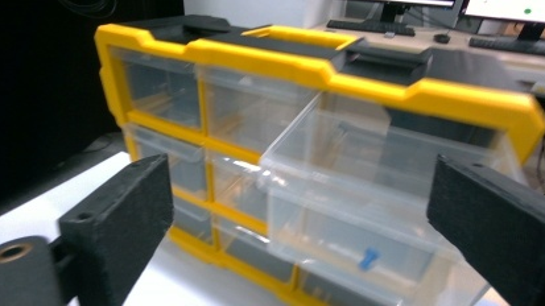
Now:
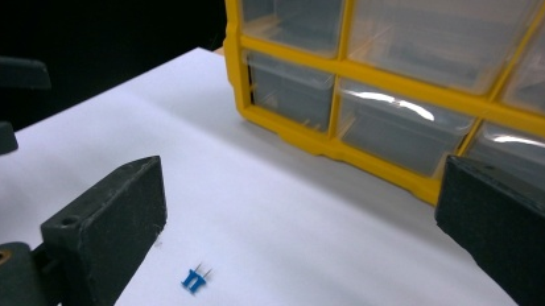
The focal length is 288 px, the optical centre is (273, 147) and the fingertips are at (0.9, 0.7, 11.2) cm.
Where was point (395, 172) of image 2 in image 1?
[262, 279]
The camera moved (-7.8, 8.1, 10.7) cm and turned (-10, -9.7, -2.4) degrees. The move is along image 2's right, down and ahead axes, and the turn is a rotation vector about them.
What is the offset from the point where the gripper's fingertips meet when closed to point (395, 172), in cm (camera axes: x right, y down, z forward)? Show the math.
Same point in image 1: (262, 279)
Lens distortion: small
Without the rotation = (262, 279) rotated by (10, 9.7, 2.4) degrees = (306, 223)
Parallax in x = 306 - 395 = -89 px
Pixels from centre = 306 - 273 = 33 px
Depth = (focal length * move right - pixels from centre * move ahead) / parallax = (288 * (-7.8) - 33 * 10.7) / (-89) = (-2246.4 - 353.1) / (-89) = -2599.5 / (-89) = 29.2 cm
Right of the camera = (x - centre x) * depth / focal length = (395 - 273) * 29.2 / 288 = 12.4 cm
Down from the camera = (y - centre y) * depth / focal length = (172 - 147) * 29.2 / 288 = 2.5 cm
From the fingertips = (right, down, depth) - fingertips = (12.4, 2.5, 29.2) - (0.9, 0.7, 11.2) = (11.5, 1.8, 18.0) cm
Is that point where the fingertips would close? no
